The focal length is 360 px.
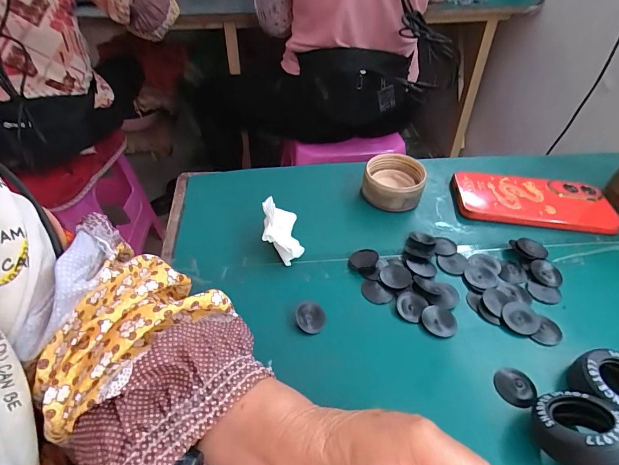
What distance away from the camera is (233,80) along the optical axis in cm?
103.7

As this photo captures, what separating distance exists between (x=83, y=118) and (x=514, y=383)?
90.1 centimetres

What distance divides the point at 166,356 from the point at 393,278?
21.9cm

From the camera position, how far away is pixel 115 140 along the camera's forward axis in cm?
93.9

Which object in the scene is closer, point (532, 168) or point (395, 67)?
point (532, 168)

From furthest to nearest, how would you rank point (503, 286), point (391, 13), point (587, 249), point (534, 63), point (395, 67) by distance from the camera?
point (534, 63) > point (391, 13) > point (395, 67) > point (587, 249) > point (503, 286)

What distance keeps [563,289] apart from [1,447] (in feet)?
1.418

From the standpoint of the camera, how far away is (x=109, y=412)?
183 mm

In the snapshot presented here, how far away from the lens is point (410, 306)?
32.4 cm

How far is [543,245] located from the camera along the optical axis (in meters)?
0.391

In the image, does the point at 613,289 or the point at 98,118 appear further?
the point at 98,118

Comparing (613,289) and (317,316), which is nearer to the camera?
(317,316)

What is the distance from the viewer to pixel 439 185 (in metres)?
0.456

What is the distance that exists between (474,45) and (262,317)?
1.341 m

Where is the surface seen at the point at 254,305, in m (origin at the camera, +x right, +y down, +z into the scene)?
(-0.050, 0.064, 0.316)

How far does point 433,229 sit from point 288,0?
62.0cm

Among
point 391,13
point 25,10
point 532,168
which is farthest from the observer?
point 391,13

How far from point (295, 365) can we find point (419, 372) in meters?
0.098

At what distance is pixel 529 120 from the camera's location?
1.638m

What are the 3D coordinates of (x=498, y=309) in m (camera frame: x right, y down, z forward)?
(0.162, 0.067, 0.326)

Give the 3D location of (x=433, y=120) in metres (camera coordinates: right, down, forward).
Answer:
(0.532, -0.482, 1.614)

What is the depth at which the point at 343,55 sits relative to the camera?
763mm

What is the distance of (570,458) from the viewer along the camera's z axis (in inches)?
9.14
